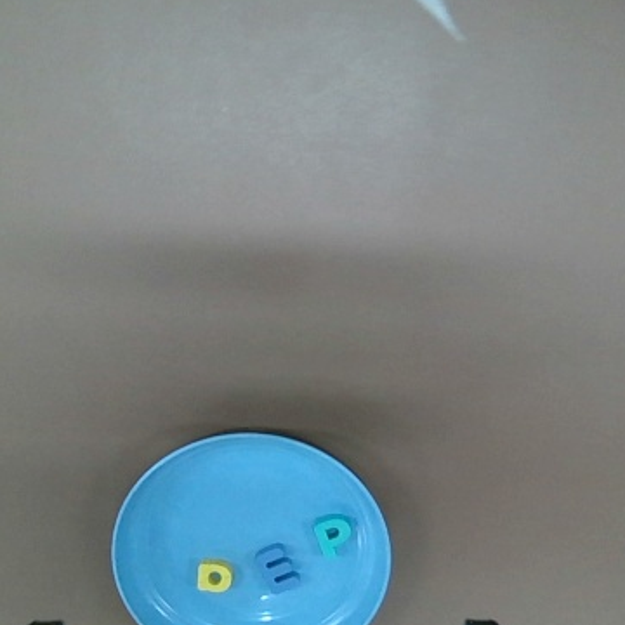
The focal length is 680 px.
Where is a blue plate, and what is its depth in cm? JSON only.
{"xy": [252, 554], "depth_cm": 49.9}
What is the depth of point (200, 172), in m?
0.42
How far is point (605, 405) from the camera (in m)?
0.47
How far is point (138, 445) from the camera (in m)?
0.48
